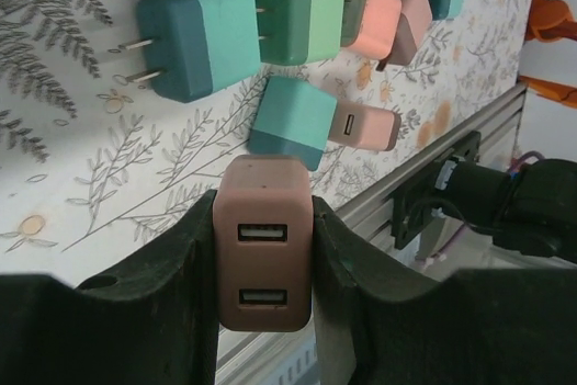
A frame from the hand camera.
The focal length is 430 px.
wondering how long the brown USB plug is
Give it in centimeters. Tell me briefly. Best guess, 5.1 cm.
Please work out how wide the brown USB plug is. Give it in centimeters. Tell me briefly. Probably around 2.5 cm.
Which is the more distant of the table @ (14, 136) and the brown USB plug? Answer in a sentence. The more distant is the table.
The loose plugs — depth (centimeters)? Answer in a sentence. That's 16.7 cm.
